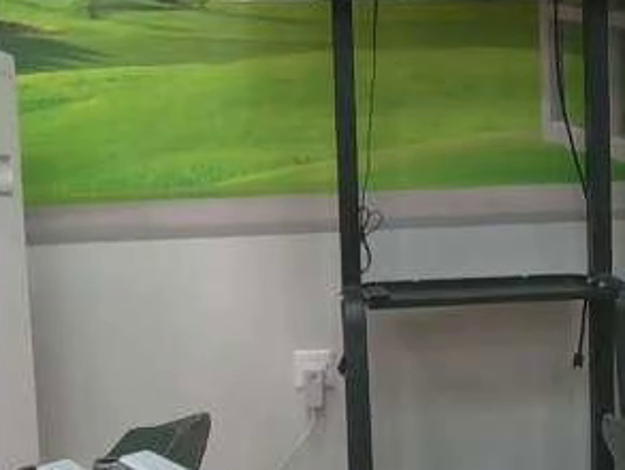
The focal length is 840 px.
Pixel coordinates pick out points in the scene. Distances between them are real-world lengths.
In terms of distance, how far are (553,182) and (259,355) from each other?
748mm

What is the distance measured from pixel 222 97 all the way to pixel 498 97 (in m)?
0.591

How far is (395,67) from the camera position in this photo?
5.863 ft

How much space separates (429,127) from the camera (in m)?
1.795

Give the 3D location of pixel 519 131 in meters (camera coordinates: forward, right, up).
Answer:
(1.789, 0.450, 0.225)

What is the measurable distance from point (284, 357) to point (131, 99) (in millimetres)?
648

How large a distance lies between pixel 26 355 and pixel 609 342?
1.148 metres

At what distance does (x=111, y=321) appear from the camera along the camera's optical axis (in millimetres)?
1853

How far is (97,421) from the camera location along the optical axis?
1.874 metres

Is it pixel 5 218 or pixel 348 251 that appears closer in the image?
pixel 5 218

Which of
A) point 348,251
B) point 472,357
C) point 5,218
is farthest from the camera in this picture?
point 472,357

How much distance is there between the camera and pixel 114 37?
1.802 metres

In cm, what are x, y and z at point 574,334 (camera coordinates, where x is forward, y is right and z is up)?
(182.1, 58.5, -22.1)

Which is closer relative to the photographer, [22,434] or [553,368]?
[22,434]

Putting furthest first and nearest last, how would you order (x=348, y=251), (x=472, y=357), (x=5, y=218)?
(x=472, y=357) > (x=348, y=251) > (x=5, y=218)

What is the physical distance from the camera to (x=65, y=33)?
1.805 metres

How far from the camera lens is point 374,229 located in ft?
5.965

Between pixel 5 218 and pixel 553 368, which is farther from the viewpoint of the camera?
pixel 553 368

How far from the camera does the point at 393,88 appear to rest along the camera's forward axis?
1791 millimetres

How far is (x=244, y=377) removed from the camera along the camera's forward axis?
185.4cm

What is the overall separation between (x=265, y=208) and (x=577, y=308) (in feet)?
2.358

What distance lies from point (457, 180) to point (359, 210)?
0.264 meters

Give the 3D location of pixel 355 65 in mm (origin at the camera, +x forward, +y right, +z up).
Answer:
(1788, 94, 363)
